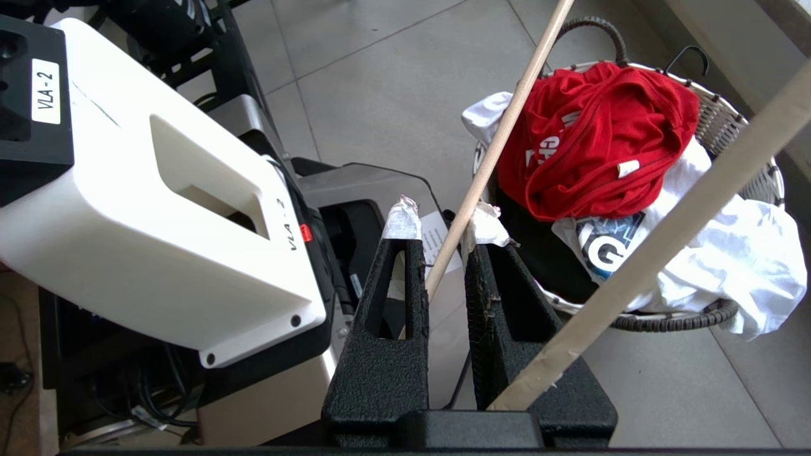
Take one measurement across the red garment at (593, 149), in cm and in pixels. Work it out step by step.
Actual size ~ 19.4 cm
Opposite edges: (561, 217), (633, 68)
Size in the image = sqrt((633 - 561)**2 + (217 - 68)**2) = 165 px
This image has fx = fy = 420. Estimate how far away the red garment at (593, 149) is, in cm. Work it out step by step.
Depth = focal length * actual size / size in the image = 420 * 19.4 / 165 = 49.4 cm
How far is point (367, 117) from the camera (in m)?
1.120
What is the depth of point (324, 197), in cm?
76.4
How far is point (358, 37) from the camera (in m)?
1.215
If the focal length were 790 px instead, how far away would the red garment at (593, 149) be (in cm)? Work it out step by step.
Depth = focal length * actual size / size in the image = 790 * 19.4 / 165 = 92.9 cm
